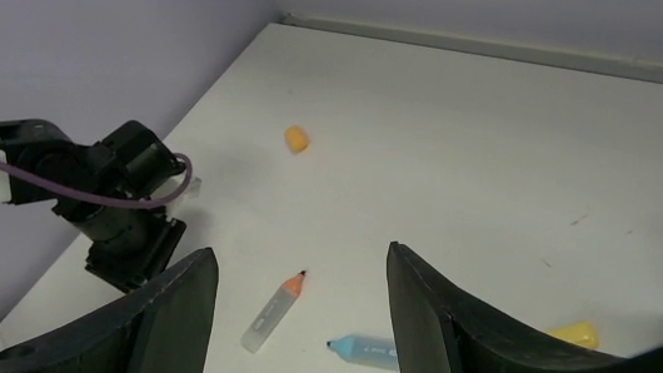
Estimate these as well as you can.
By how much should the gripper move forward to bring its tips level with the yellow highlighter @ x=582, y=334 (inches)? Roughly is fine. Around 3 inches.
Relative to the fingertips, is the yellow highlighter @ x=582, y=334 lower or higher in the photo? Lower.
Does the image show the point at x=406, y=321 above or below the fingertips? Below.
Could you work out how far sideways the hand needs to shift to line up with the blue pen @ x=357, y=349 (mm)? Right: 43 millimetres.
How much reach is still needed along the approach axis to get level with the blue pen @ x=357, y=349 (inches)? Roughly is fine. Around 4 inches.
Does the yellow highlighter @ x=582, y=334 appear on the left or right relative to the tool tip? Right.
